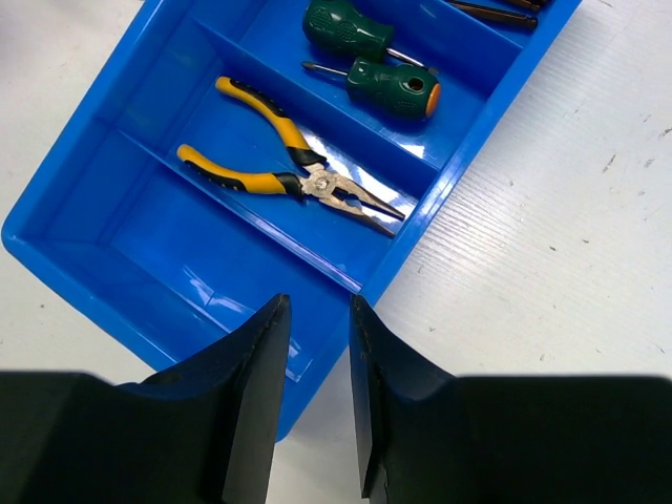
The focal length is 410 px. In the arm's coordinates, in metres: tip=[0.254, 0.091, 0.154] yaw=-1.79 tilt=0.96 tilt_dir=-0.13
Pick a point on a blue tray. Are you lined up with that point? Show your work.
Blue tray: pixel (166, 256)
Going straight down, the gripper lands at: (350, 296)
Error right in the picture ≈ -0.137 m
Error up in the picture ≈ 0.027 m
Picture right, in the arm's axes = (cos(yaw), sin(yaw)) = (cos(-1.79), sin(-1.79)) = (-0.217, -0.976)
Picture up, in the arm's axes = (-sin(yaw), cos(yaw)) = (0.976, -0.217)
Move = error right · picture right + error up · picture up = -0.137 · (-0.217, -0.976) + 0.027 · (0.976, -0.217) = (0.056, 0.128) m
Goal = tip + move = (0.254, 0.091) + (0.056, 0.128) = (0.310, 0.219) m
Length of the move = √(0.056² + 0.128²) = 0.140 m
Lined up (within 0.02 m)? 0.140 ≥ 0.02, so no
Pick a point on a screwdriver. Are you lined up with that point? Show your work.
Screwdriver: pixel (404, 89)
Going straight down, the gripper lands at: (350, 296)
Error right in the picture ≈ 0.035 m
Error up in the picture ≈ 0.129 m
Picture right, in the arm's axes = (cos(yaw), sin(yaw)) = (cos(-1.79), sin(-1.79)) = (-0.217, -0.976)
Picture up, in the arm's axes = (-sin(yaw), cos(yaw)) = (0.976, -0.217)
Move = error right · picture right + error up · picture up = 0.035 · (-0.217, -0.976) + 0.129 · (0.976, -0.217) = (0.118, -0.062) m
Goal = tip + move = (0.254, 0.091) + (0.118, -0.062) = (0.372, 0.029) m
Length of the move = √(0.118² + (-0.062)²) = 0.133 m
Lined up (within 0.02 m)? 0.133 ≥ 0.02, so no
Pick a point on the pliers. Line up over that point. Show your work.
Pliers: pixel (322, 184)
Going straight down, the gripper lands at: (350, 296)
Error right in the picture ≈ -0.019 m
Error up in the picture ≈ 0.076 m
Picture right, in the arm's axes = (cos(yaw), sin(yaw)) = (cos(-1.79), sin(-1.79)) = (-0.217, -0.976)
Picture up, in the arm's axes = (-sin(yaw), cos(yaw)) = (0.976, -0.217)
Move = error right · picture right + error up · picture up = -0.019 · (-0.217, -0.976) + 0.076 · (0.976, -0.217) = (0.078, 0.002) m
Goal = tip + move = (0.254, 0.091) + (0.078, 0.002) = (0.332, 0.093) m
Length of the move = √(0.078² + 0.002²) = 0.078 m
Lined up before the move (within 0.02 m)? 0.078 ≥ 0.02, so no
